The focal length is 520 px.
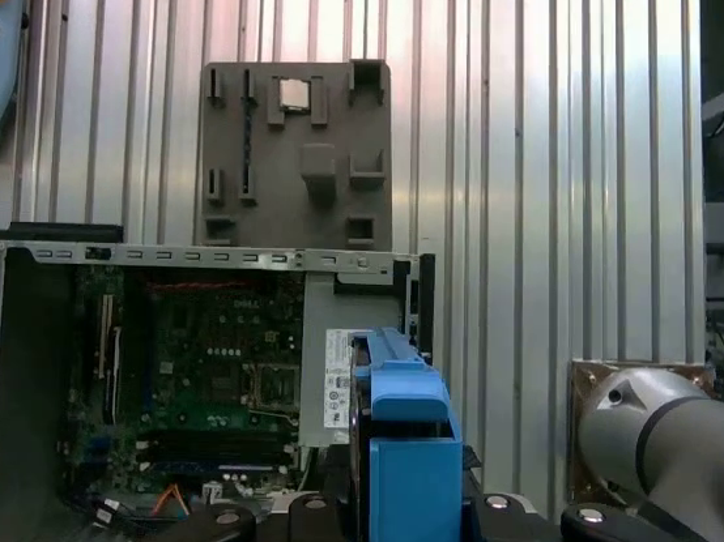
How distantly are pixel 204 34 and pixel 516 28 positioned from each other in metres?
0.360

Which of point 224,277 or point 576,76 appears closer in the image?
point 224,277

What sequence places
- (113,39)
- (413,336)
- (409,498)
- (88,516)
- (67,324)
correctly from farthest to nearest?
(113,39)
(67,324)
(88,516)
(413,336)
(409,498)

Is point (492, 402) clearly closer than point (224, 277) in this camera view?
No

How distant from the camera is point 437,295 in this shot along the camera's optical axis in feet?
1.890

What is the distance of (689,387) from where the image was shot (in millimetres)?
520

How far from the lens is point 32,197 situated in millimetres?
568

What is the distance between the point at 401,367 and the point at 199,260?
0.293 meters

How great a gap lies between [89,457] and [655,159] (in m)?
0.703

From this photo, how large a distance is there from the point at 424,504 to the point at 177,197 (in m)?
0.524

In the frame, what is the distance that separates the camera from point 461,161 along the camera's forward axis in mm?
587

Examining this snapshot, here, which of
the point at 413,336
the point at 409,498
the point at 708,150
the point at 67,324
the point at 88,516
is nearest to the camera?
the point at 409,498

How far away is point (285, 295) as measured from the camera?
0.552 meters

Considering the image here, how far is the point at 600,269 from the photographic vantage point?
1.923ft

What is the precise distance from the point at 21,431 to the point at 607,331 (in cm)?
59.0

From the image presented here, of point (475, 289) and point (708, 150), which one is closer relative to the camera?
point (475, 289)

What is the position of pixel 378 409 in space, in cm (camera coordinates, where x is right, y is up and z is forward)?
(0.4, -3.2, 11.9)

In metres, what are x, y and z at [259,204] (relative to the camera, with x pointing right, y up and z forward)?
(-0.112, 0.073, 0.568)

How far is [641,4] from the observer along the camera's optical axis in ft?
1.991

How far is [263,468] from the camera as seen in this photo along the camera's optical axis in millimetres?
529

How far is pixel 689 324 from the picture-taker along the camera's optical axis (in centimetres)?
58.6

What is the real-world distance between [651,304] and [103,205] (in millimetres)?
624

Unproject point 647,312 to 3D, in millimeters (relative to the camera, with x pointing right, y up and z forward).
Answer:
(325, -48, 585)
